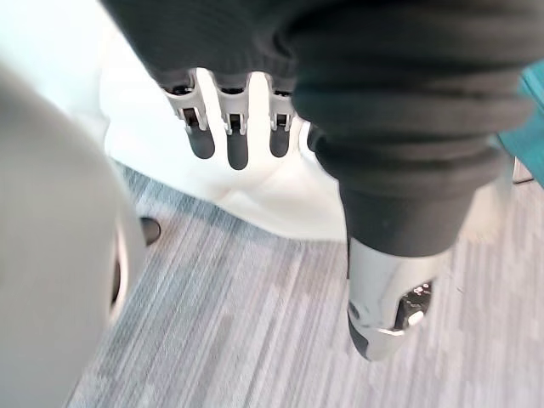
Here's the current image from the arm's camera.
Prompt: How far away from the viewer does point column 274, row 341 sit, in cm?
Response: roughly 67.2 centimeters

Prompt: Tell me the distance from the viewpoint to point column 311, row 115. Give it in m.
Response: roughly 0.060 meters

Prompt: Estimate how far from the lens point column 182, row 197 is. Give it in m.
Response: roughly 0.611 meters

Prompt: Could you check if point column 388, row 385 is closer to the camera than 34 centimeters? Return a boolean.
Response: false

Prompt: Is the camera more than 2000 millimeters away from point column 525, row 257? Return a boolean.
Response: false

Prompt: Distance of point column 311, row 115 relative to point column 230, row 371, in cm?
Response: roughly 69.5 centimeters

